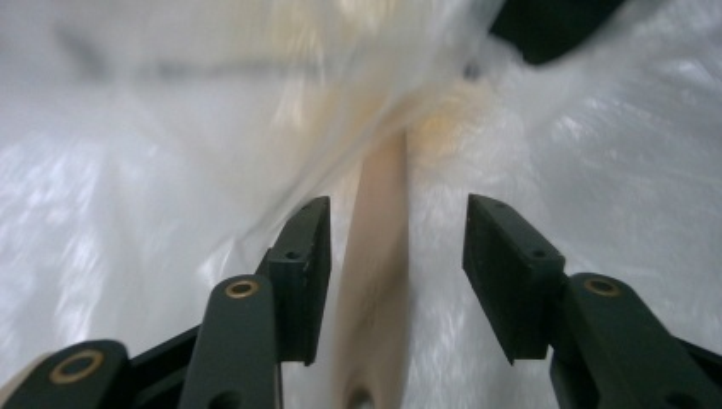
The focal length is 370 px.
[request] I'd like to know which is nearer the camera: the beige handle near [380, 256] or pixel [414, 263].
[reply] beige handle near [380, 256]
[request] I'd like to know which is nearer the camera: pixel [709, 259] or pixel [627, 97].
[reply] pixel [709, 259]
[request] Guess how far pixel [482, 137] is from the lens. Measure in cm. Number only.
[reply] 16.7
[request] please estimate depth for pixel [659, 80]
Measure in cm. Number only.
[reply] 17.8
[request] What distance is pixel [651, 96] from the camera at (cm)? Number only.
[reply] 17.2
